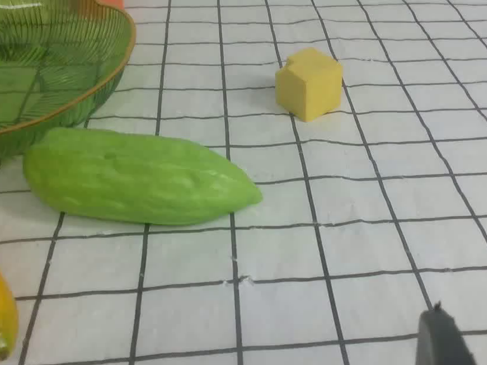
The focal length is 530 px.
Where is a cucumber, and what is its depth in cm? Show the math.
Pixel: (106, 175)
Opposite edges: (23, 165), (261, 193)
Size in pixels = sqrt((261 - 23)^2 + (193 - 165)^2) = 240 px
Physical size ≈ 13.0 cm
Distance from the camera = focal length * physical size / size in pixels = 530 * 13.0 / 240 = 28.7 cm
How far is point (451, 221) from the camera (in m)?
0.316
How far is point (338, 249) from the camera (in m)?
0.295
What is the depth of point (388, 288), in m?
0.277
